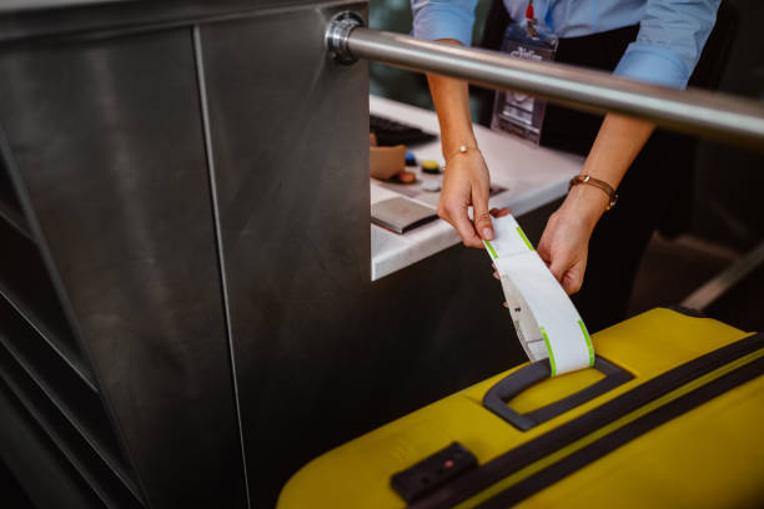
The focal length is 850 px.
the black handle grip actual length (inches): 7.0
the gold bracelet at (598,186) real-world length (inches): 2.6
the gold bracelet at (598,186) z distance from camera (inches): 45.8
